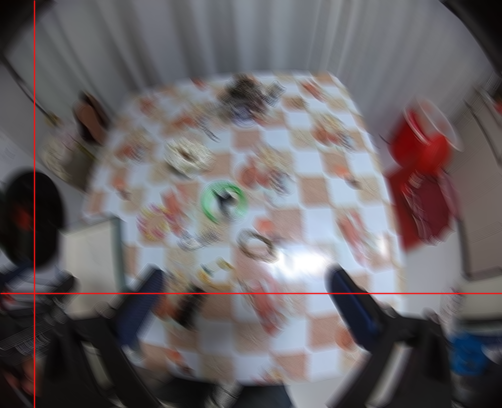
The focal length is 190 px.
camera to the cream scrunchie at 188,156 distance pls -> 38.1cm
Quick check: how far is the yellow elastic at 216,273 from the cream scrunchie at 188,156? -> 24.3cm
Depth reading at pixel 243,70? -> 61.6cm
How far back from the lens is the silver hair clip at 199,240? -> 34.0cm
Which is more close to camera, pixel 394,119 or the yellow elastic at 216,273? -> the yellow elastic at 216,273
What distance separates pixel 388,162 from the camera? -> 102.4cm
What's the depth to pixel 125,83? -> 61.7cm
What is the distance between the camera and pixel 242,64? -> 58.5cm
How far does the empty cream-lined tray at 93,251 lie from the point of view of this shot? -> 33.8cm
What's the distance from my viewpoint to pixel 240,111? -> 42.6cm
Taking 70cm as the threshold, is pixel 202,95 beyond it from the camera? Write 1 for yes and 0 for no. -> 0
